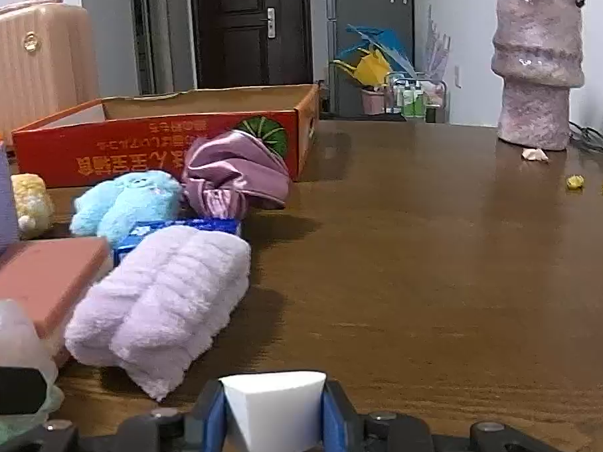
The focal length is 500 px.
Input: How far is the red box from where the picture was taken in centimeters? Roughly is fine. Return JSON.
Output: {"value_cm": 48}
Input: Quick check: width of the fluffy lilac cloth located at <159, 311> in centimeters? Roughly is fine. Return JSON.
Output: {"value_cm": 6}
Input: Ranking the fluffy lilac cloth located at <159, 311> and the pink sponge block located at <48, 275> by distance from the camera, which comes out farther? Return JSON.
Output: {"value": "pink sponge block"}
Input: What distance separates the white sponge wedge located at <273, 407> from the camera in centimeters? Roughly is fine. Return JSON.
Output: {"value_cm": 12}
